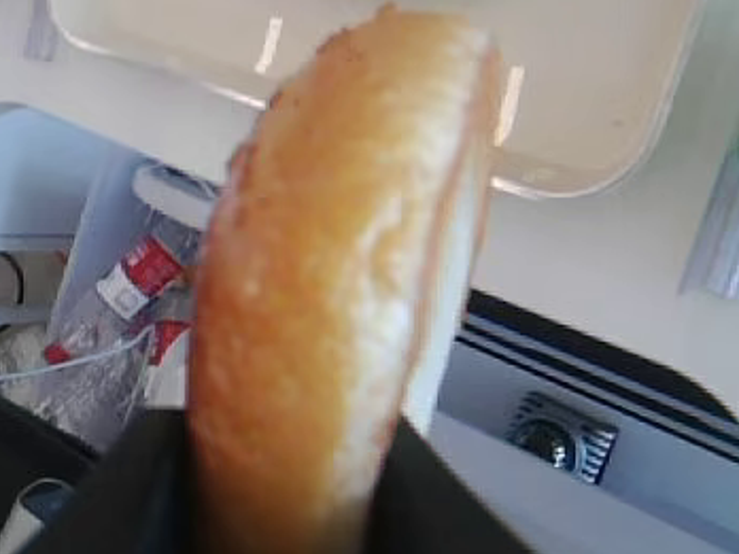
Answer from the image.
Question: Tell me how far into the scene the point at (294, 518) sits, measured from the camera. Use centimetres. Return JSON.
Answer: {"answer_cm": 10.4}

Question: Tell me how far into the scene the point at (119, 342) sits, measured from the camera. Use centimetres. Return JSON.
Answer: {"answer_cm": 120.9}

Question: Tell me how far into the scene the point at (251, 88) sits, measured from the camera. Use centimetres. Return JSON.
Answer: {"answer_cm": 38.7}

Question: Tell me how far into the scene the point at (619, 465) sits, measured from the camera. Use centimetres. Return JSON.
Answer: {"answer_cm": 74.8}

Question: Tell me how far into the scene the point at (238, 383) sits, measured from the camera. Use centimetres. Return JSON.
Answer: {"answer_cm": 10.3}

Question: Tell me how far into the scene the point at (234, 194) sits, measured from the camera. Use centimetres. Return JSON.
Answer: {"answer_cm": 11.0}

